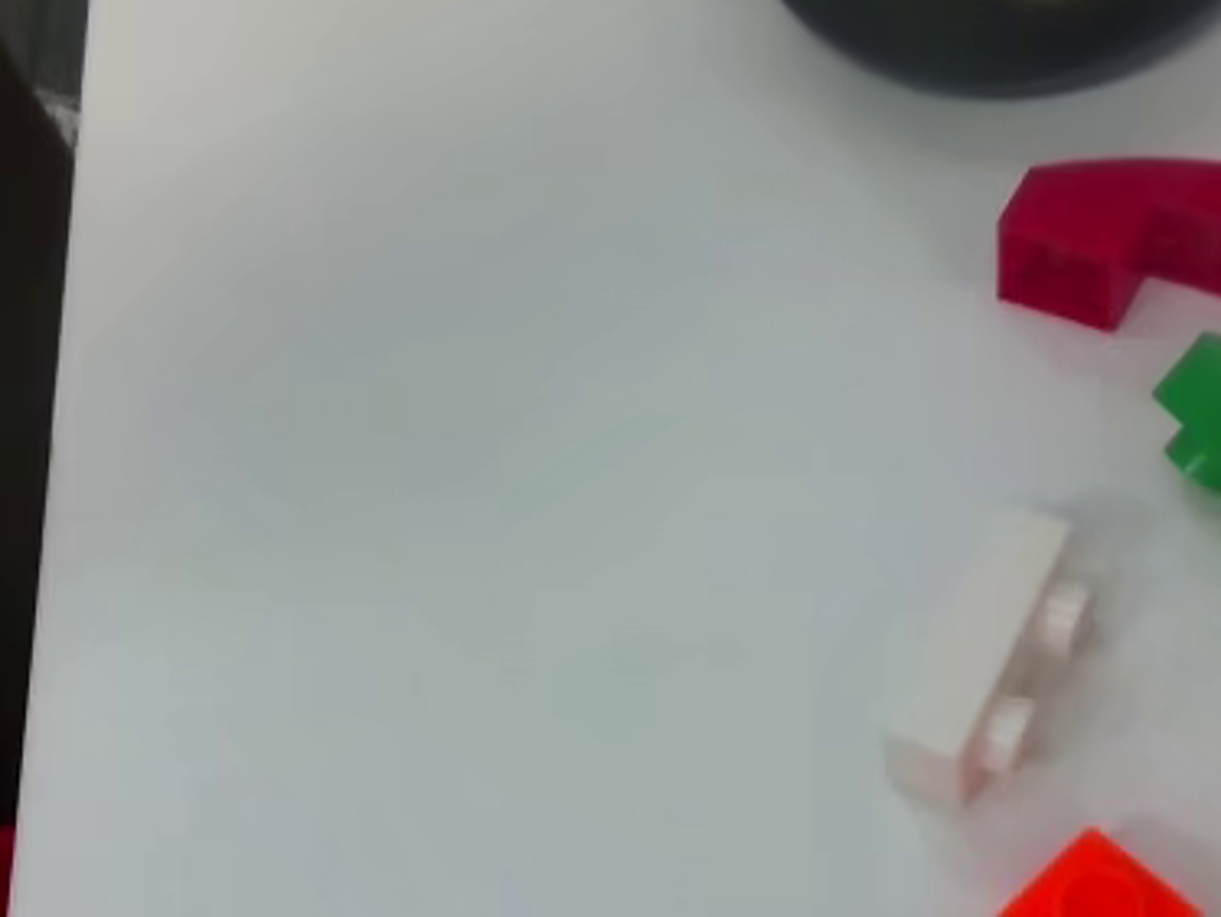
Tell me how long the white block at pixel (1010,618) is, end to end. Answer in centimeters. 3.5 cm
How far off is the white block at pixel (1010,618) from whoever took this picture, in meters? 0.223 m
